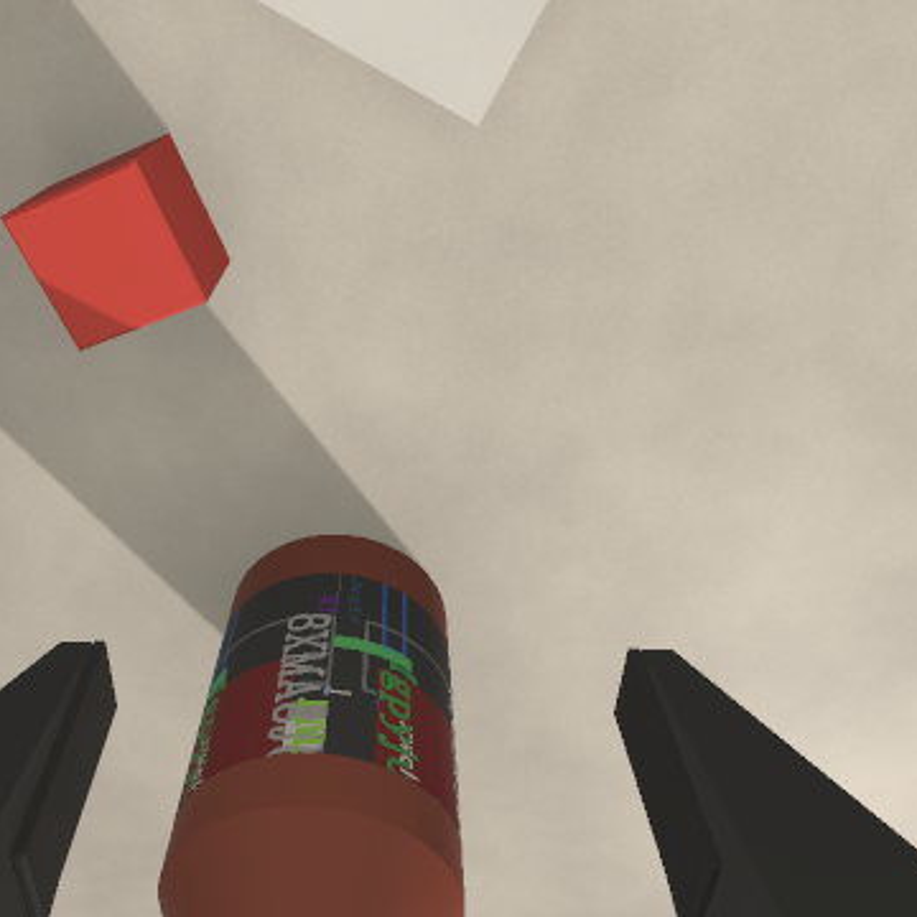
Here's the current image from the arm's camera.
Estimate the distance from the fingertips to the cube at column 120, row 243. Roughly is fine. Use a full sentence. The straight-line distance between the gripper tips and the cube at column 120, row 243 is 3 inches.
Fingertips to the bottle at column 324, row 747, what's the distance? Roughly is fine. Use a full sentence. The distance from the fingertips to the bottle at column 324, row 747 is 2 inches.
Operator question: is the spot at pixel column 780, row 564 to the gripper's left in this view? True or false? False.
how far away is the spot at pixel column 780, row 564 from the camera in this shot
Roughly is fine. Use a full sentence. The distance from the camera to the spot at pixel column 780, row 564 comes out to 8 inches.
